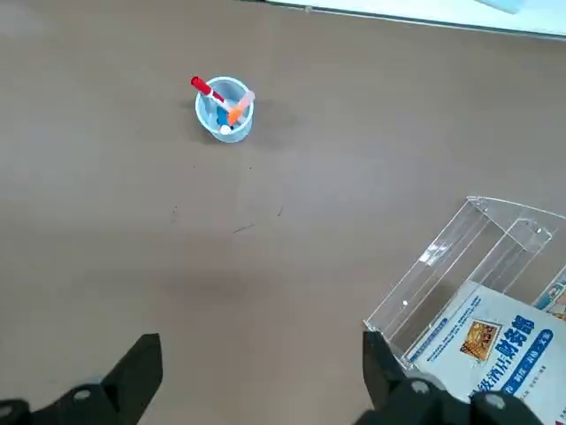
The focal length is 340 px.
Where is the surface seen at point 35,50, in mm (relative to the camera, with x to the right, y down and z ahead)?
(-447, -295, 612)

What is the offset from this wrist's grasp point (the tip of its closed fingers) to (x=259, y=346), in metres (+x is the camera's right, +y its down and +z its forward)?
(-0.038, 0.196, 0.491)

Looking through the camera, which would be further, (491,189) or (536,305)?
(491,189)

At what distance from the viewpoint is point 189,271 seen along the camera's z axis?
0.636 m

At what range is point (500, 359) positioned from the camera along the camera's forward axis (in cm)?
45.3

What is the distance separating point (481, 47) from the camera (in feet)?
2.097

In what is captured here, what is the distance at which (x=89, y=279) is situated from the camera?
630 millimetres

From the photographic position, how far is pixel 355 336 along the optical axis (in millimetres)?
652

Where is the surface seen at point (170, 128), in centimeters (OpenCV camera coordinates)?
(-20.9, -15.6, 62.6)

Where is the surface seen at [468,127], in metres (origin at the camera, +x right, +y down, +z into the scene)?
(0.349, -0.163, 0.645)

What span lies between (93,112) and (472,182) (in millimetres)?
719

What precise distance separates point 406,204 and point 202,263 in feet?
1.303

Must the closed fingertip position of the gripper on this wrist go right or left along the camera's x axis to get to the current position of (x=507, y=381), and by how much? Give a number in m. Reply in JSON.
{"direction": "right", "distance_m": 0.291}

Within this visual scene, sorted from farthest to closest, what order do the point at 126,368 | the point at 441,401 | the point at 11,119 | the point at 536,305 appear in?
the point at 11,119, the point at 536,305, the point at 126,368, the point at 441,401

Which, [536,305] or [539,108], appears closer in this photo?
[536,305]

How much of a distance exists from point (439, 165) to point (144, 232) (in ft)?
1.861

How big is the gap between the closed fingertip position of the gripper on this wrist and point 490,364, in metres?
0.444

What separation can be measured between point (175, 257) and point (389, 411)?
1.954 feet

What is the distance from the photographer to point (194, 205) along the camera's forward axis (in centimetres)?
63.2

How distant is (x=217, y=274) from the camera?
25.13 inches

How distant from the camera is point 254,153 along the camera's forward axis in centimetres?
63.3

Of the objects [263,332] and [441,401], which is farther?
[263,332]

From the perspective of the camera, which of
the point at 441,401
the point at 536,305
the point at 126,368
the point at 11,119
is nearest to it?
the point at 441,401

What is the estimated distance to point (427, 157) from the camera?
0.644m

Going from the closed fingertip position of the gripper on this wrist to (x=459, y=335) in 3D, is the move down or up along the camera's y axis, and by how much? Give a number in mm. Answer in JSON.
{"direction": "down", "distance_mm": 132}

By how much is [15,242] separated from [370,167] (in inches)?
26.39

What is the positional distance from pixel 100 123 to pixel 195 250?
0.289 metres
